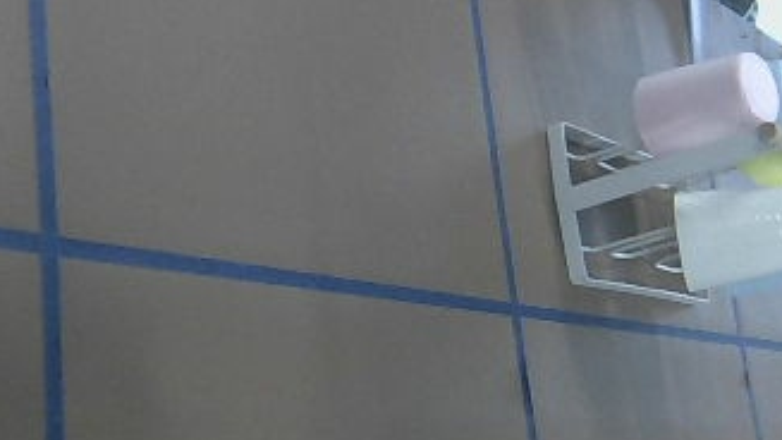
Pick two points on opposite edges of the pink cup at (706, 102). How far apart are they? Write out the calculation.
True size: about 5.9 cm
Endpoints: (697, 63), (715, 140)
Size in pixels = sqrt((715 - 697)^2 + (140 - 63)^2) = 79 px
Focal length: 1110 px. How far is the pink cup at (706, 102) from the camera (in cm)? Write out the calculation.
Depth = focal length * true size / size in pixels = 1110 * 5.9 / 79 = 82.9 cm
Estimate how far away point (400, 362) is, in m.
0.686
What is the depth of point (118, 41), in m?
0.575
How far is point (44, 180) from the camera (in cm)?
52.1
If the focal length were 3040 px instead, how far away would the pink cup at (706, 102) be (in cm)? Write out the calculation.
Depth = focal length * true size / size in pixels = 3040 * 5.9 / 79 = 227.0 cm
